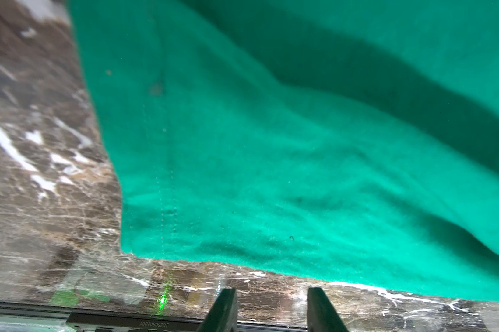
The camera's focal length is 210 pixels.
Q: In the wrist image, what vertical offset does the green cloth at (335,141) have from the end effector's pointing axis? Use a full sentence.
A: The TCP, moving up or down in the tool frame to center on the green cloth at (335,141), needs to go 6.7 cm up.
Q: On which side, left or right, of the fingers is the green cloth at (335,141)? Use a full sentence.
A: In the photo, the green cloth at (335,141) is found to the right of the gripper.
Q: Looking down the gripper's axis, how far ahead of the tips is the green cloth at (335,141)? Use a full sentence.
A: In the gripper's forward direction, the gap from the tips to the green cloth at (335,141) measures 1.1 cm.
